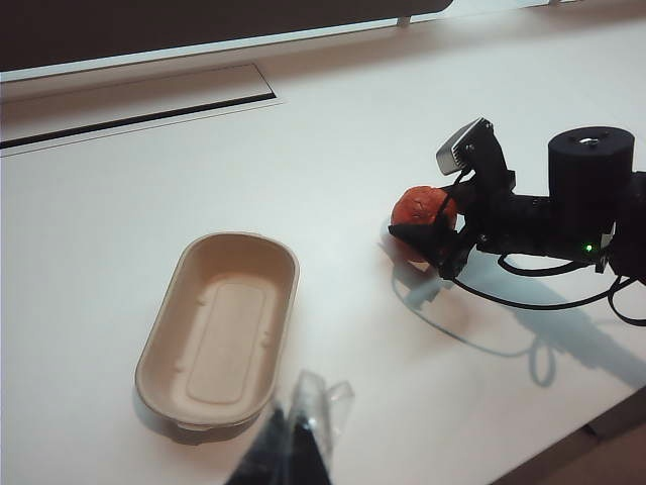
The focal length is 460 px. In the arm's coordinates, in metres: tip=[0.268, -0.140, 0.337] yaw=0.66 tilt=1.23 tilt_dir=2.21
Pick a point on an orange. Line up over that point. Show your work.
Orange: at (419, 208)
Going straight down, the gripper lands: below the image
Gap right in the image: about 0.118 m
Gap up in the image: about 0.322 m
Image right, in the arm's axes = (cos(yaw), sin(yaw)) = (cos(0.66), sin(0.66)) = (0.790, 0.613)
Image up, in the arm's axes = (-sin(yaw), cos(yaw)) = (-0.613, 0.790)
Move = gap right * image right + gap up * image up = 0.118 * (0.790, 0.613) + 0.322 * (-0.613, 0.790) = (-0.104, 0.327) m
New position = tip + move = (0.268, -0.140) + (-0.104, 0.327) = (0.164, 0.187) m
Length of the move = sqrt((-0.104)^2 + 0.327^2) = 0.343 m
Lined up before moving (within 0.02 m)? 0.343 >= 0.02, so no
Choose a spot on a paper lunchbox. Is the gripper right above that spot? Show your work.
Paper lunchbox: at (220, 333)
Going straight down, the gripper lands: below the image
Gap right in the image: about -0.077 m
Gap up in the image: about 0.196 m
Image right, in the arm's axes = (cos(yaw), sin(yaw)) = (cos(0.66), sin(0.66)) = (0.790, 0.613)
Image up, in the arm's axes = (-sin(yaw), cos(yaw)) = (-0.613, 0.790)
Move = gap right * image right + gap up * image up = -0.077 * (0.790, 0.613) + 0.196 * (-0.613, 0.790) = (-0.181, 0.108) m
New position = tip + move = (0.268, -0.140) + (-0.181, 0.108) = (0.087, -0.032) m
Length of the move = sqrt((-0.181)^2 + 0.108^2) = 0.211 m
Lined up (within 0.02 m)? 0.211 >= 0.02, so no
